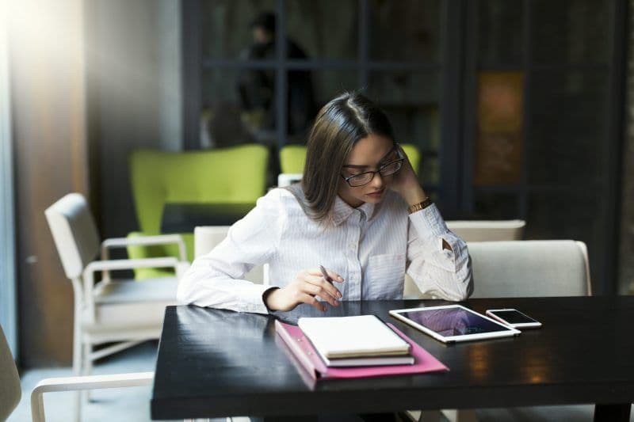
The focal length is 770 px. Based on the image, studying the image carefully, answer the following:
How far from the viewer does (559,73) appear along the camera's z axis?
4676 millimetres

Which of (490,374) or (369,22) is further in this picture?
(369,22)

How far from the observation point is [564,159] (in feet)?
15.6

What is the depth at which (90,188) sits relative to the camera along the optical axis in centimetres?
378

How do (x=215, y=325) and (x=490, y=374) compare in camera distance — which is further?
(x=215, y=325)

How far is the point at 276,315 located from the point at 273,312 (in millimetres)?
23

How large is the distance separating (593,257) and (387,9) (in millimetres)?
2018

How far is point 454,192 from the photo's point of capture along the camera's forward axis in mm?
4668

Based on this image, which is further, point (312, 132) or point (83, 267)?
point (83, 267)

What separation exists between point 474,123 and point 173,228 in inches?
85.7

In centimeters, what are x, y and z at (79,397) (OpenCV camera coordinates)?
(-90, 71, 290)

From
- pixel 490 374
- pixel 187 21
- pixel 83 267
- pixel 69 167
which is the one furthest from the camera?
pixel 187 21

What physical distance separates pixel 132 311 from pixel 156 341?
3.89 ft

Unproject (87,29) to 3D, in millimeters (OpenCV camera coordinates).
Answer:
(-1112, -879, 3709)

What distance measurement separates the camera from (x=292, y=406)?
1.21 metres

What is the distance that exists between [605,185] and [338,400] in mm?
3975

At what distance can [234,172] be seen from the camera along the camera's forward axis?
435cm

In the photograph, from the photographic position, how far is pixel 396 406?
1242 millimetres

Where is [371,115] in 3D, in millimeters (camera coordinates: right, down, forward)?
(132, -234, 1865)

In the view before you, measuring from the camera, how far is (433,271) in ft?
6.60

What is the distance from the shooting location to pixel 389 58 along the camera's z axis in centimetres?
460

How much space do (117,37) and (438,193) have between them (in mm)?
2142

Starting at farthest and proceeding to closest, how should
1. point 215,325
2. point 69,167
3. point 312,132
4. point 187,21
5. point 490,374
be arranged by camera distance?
point 187,21
point 69,167
point 312,132
point 215,325
point 490,374
